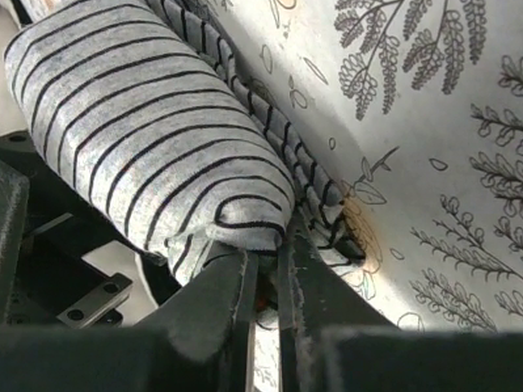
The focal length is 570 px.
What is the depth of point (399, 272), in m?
0.135
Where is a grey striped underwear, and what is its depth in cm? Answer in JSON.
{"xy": [159, 134], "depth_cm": 13.4}
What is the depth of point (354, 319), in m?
0.081
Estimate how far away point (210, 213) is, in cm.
12.5
